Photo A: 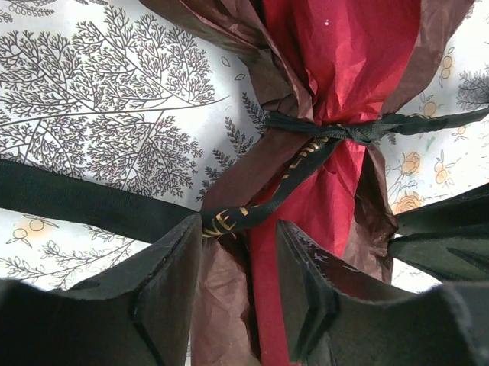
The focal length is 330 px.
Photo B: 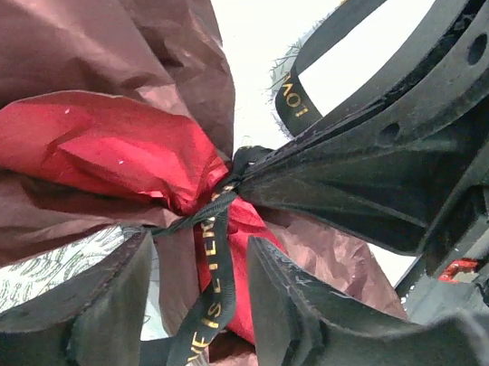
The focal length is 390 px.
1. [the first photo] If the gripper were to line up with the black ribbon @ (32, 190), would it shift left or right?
Left!
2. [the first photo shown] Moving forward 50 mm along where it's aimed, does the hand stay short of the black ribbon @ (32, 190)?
No
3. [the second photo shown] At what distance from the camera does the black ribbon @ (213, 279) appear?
About 169 mm.
